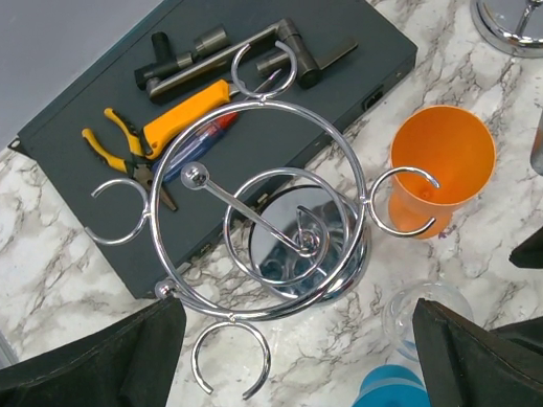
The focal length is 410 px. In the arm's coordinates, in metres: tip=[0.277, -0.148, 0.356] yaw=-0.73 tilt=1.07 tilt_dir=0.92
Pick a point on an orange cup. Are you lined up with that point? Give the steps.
Orange cup: at (444, 140)
Spot straight below the gripper: (351, 327)
Error right in the picture ≈ 0.095 m
Error up in the picture ≈ 0.164 m
Picture right, in the arm's axes = (cos(yaw), sin(yaw)) = (cos(-0.73), sin(-0.73)) = (0.745, -0.667)
Picture up, in the arm's axes = (-sin(yaw), cos(yaw)) = (0.667, 0.745)
Move = error right * picture right + error up * picture up = 0.095 * (0.745, -0.667) + 0.164 * (0.667, 0.745) = (0.180, 0.059) m
Goal = tip + move = (0.277, -0.148) + (0.180, 0.059) = (0.457, -0.089) m
Distance to move = sqrt(0.180^2 + 0.059^2) = 0.189 m
Lined up (within 0.02 m)? 0.189 >= 0.02, so no
